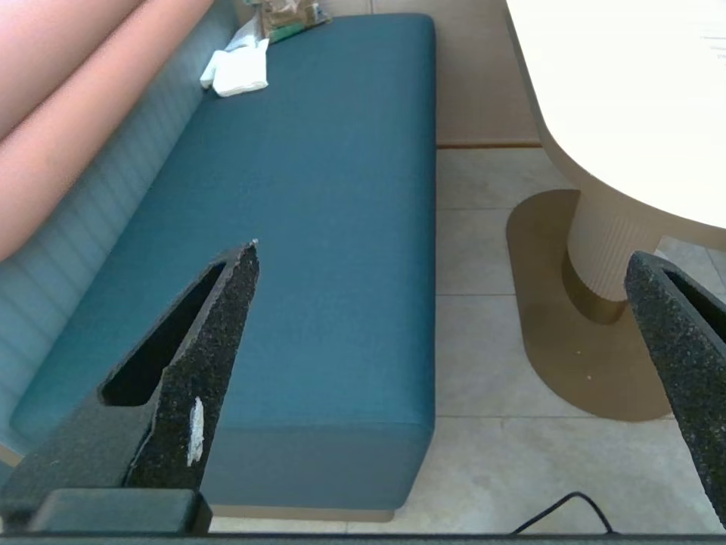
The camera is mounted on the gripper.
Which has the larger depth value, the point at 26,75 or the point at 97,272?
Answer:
Between the point at 26,75 and the point at 97,272, the one lying at greater depth is the point at 97,272.
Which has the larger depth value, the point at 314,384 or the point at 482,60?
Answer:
Between the point at 314,384 and the point at 482,60, the one lying at greater depth is the point at 482,60.
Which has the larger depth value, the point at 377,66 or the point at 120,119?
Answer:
Between the point at 377,66 and the point at 120,119, the one lying at greater depth is the point at 377,66.
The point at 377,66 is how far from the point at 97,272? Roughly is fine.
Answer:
The point at 97,272 and the point at 377,66 are 70 cm apart.
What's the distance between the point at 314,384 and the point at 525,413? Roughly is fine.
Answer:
Measured point to point, the point at 314,384 and the point at 525,413 are 58 cm apart.
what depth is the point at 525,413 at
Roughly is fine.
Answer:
The z-distance from the camera to the point at 525,413 is 98 cm.
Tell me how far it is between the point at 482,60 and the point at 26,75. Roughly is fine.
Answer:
In the real scene, the point at 482,60 and the point at 26,75 are separated by 110 cm, point to point.
